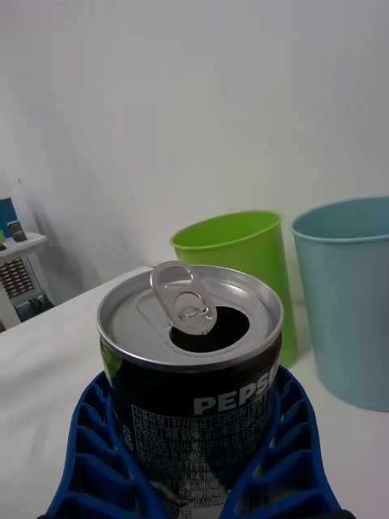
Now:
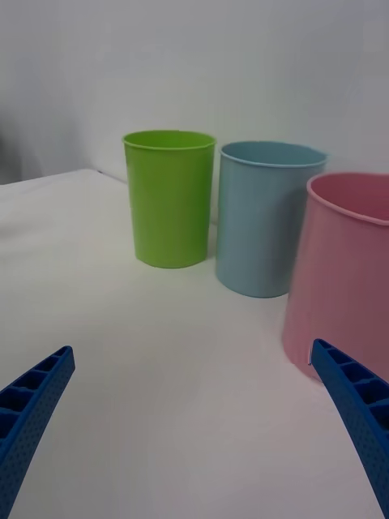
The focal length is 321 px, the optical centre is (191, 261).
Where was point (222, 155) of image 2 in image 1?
[295, 235]
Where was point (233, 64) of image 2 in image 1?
[275, 129]
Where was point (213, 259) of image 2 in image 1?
[309, 356]
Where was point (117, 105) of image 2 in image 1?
[160, 200]
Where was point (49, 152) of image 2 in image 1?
[104, 258]
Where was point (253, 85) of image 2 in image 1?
[304, 144]
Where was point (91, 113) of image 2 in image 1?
[136, 214]
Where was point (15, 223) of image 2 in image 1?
[76, 347]
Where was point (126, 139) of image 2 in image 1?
[175, 241]
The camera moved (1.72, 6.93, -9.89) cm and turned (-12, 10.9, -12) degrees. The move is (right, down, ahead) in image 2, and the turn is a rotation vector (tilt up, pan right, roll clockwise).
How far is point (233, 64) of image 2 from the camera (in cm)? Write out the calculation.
In image 1: (275, 129)
Lens distortion: small
Corrected for the turn = (275, 129) rotated by (12, -10.9, 12) degrees = (252, 66)
Disparity in x = 252 - 233 = 19 px
Pixels from centre = 252 - 191 = 61 px
Depth = (focal length · move right - pixels from centre · move ahead) / disparity = (321 · 1.72 - 61 · (-9.89)) / 19 = (552.12 - (-603.29)) / 19 = 1155.41 / 19 = 60.8 cm
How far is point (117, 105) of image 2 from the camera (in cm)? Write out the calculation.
In image 1: (160, 200)
Lens distortion: small
Corrected for the turn = (160, 200) rotated by (12, -10.9, 12) degrees = (115, 110)
Disparity in y = 110 - 105 = 5 px, too small to triangulate
Depth by eye ≈ 90.5 cm
